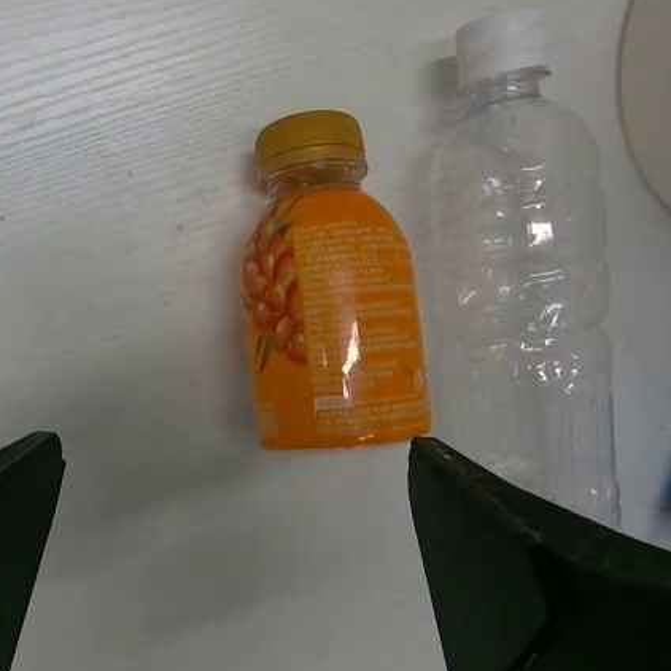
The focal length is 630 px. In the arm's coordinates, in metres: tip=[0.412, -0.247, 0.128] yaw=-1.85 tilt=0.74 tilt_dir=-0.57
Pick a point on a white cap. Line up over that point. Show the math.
White cap: pixel (500, 43)
Spot straight below the gripper: (173, 372)
Error right in the picture ≈ 0.110 m
Error up in the picture ≈ 0.119 m
Picture right, in the arm's axes = (cos(yaw), sin(yaw)) = (cos(-1.85), sin(-1.85)) = (-0.276, -0.961)
Picture up, in the arm's axes = (-sin(yaw), cos(yaw)) = (0.961, -0.276)
Move = error right * picture right + error up * picture up = 0.110 * (-0.276, -0.961) + 0.119 * (0.961, -0.276) = (0.084, -0.139) m
Target = tip + move = (0.412, -0.247) + (0.084, -0.139) = (0.496, -0.386) m
Distance to move = sqrt(0.084^2 + (-0.139)^2) = 0.162 m
Lined up to begin with (within 0.02 m)? 0.162 >= 0.02, so no
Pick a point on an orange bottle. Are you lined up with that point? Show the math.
Orange bottle: pixel (326, 271)
Spot straight below the gripper: (173, 372)
Error right in the picture ≈ 0.043 m
Error up in the picture ≈ 0.042 m
Picture right, in the arm's axes = (cos(yaw), sin(yaw)) = (cos(-1.85), sin(-1.85)) = (-0.276, -0.961)
Picture up, in the arm's axes = (-sin(yaw), cos(yaw)) = (0.961, -0.276)
Move = error right * picture right + error up * picture up = 0.043 * (-0.276, -0.961) + 0.042 * (0.961, -0.276) = (0.028, -0.053) m
Target = tip + move = (0.412, -0.247) + (0.028, -0.053) = (0.440, -0.300) m
Distance to move = sqrt(0.028^2 + (-0.053)^2) = 0.060 m
Lined up (within 0.02 m)? 0.060 >= 0.02, so no
